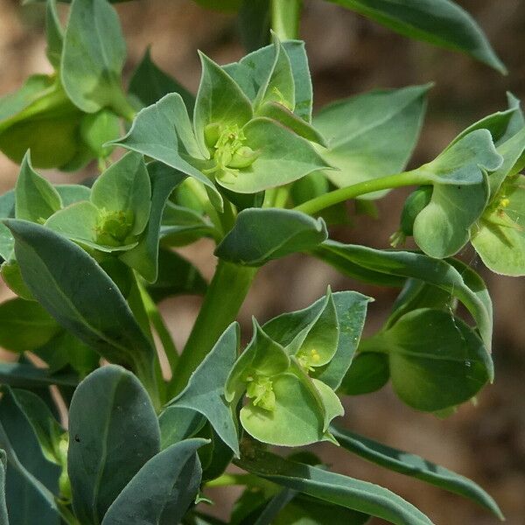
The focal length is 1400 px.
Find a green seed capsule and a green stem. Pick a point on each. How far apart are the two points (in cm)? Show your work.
Green seed capsule: pixel (411, 213), depth ≈ 14.5 cm
Green stem: pixel (213, 318), depth ≈ 15.3 cm
Difference in the image plane ≈ 2.3 cm
Depth difference = 15.3 - 14.5 = 0.8 cm
Total distance = √(difference in the image plane² + depth difference²) = √(2.3² + 0.8²) = 2.4 cm
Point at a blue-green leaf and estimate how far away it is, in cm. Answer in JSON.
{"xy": [334, 488], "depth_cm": 13.6}
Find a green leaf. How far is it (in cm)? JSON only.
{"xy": [414, 270], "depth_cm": 14.1}
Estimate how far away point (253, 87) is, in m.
0.145
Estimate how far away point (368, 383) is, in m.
0.161
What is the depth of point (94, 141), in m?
0.169
